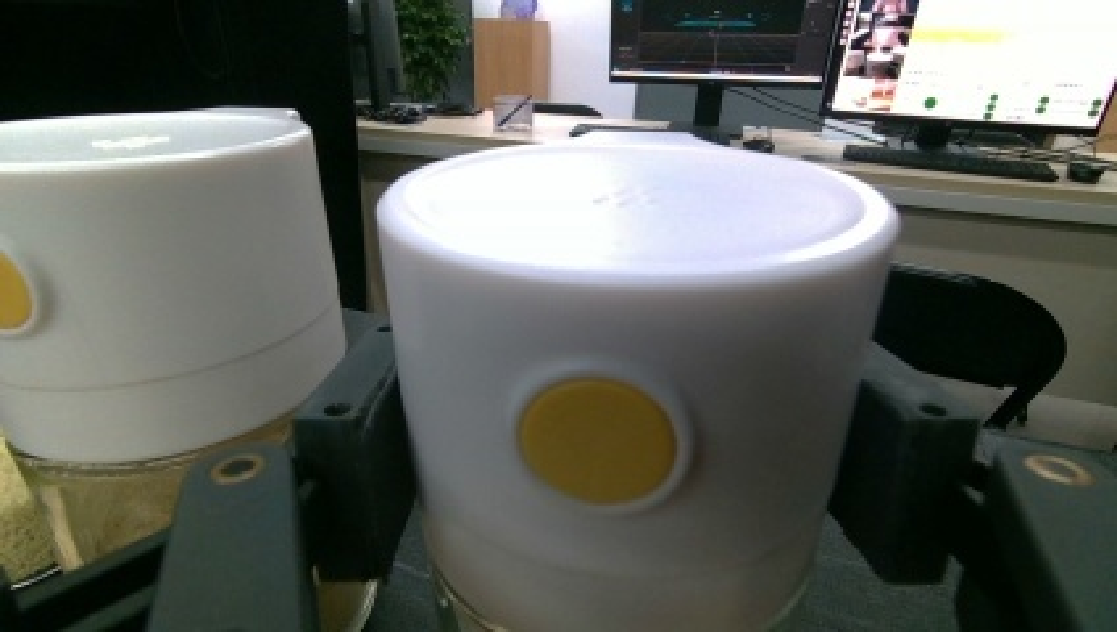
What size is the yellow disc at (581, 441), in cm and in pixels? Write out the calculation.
Physical size ≈ 1.6 cm
Opposite edges: (520, 441), (675, 441)
Apparent size = 675 - 520 = 155 px
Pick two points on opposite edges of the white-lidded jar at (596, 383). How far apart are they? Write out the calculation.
Physical size ≈ 5.4 cm
Opposite edges: (401, 383), (857, 383)
Apparent size = 857 - 401 = 456 px
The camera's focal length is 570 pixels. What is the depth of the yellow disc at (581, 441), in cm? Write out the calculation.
Distance = focal length * physical size / apparent size = 570 * 1.6 / 155 = 5.9 cm
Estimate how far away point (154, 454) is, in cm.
9.2
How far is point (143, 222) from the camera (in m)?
0.079
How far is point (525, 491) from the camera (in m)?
0.063
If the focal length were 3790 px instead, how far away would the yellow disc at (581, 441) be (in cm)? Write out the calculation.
Distance = focal length * physical size / apparent size = 3790 * 1.6 / 155 = 39.1 cm
